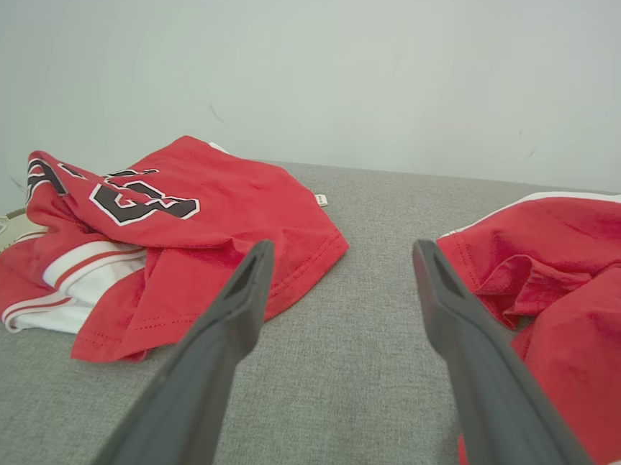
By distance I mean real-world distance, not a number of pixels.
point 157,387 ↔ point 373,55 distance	56 cm.
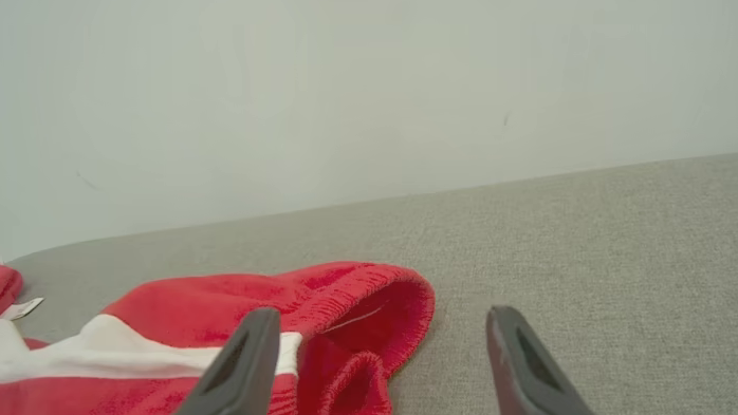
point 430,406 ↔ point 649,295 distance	11 cm.
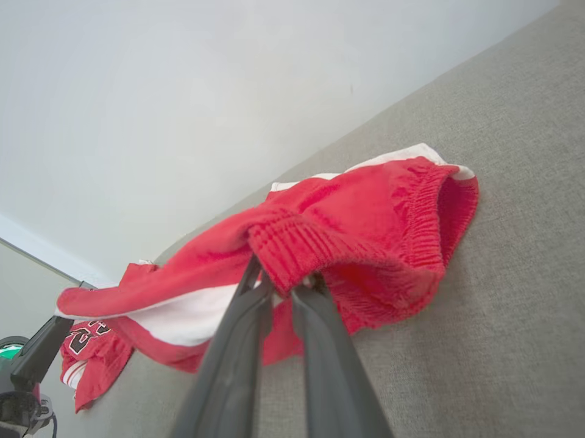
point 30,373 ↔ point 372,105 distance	56 cm.
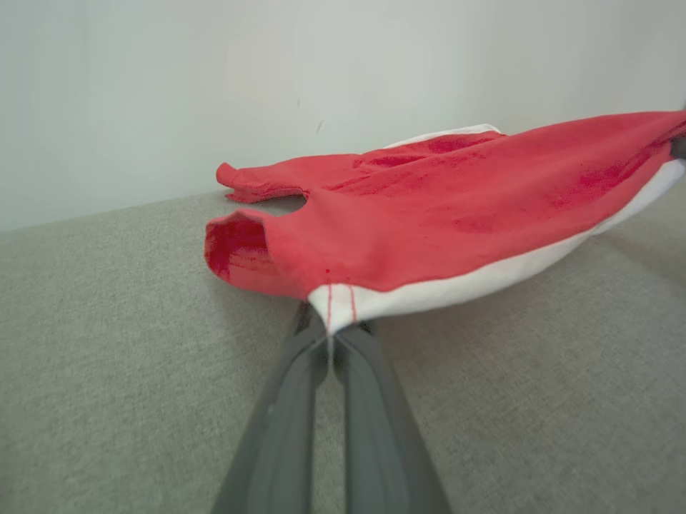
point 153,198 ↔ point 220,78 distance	17 cm.
